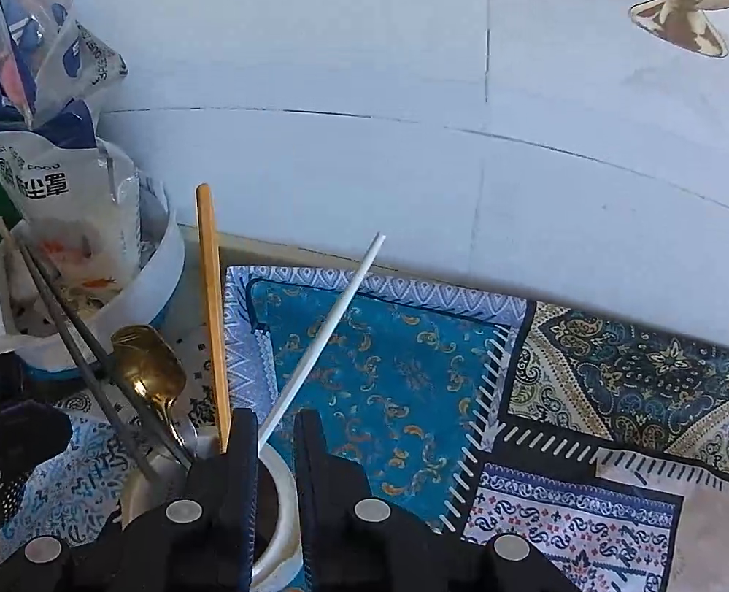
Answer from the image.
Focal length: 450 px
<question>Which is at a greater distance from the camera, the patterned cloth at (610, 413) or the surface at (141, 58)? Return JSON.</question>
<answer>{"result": "patterned cloth at (610, 413)"}</answer>
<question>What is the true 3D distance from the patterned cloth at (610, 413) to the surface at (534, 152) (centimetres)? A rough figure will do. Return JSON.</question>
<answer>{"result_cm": 20}</answer>
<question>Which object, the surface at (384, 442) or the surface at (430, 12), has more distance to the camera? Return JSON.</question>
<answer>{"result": "surface at (384, 442)"}</answer>
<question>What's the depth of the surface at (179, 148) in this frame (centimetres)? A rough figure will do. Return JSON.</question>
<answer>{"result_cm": 32}</answer>
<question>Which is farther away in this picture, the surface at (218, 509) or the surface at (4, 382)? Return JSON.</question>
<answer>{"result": "surface at (4, 382)"}</answer>
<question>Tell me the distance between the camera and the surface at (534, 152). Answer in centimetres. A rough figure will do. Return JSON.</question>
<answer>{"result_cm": 23}</answer>
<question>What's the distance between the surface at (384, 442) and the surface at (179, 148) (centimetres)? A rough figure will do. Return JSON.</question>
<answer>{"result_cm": 27}</answer>
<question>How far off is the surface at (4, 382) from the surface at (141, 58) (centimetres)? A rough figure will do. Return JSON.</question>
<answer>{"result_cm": 27}</answer>
